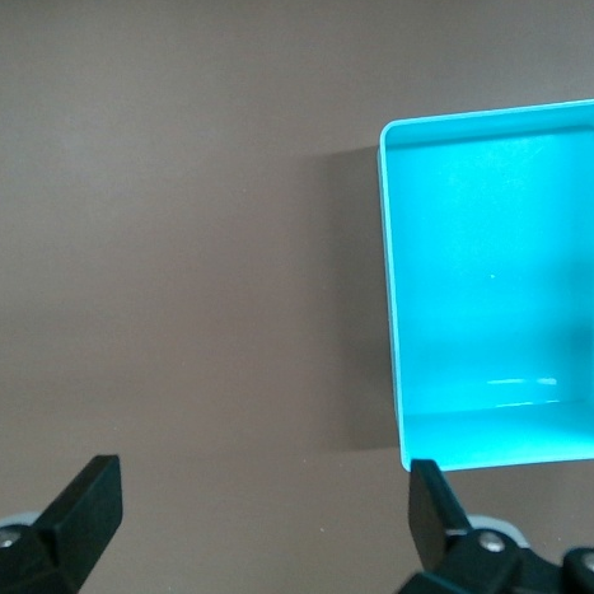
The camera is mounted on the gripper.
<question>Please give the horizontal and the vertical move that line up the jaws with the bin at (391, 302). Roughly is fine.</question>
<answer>Right: 9 centimetres, up: 2 centimetres</answer>
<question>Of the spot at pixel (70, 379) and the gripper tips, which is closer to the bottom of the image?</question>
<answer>The gripper tips</answer>
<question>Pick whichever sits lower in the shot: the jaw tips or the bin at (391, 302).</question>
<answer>The jaw tips</answer>
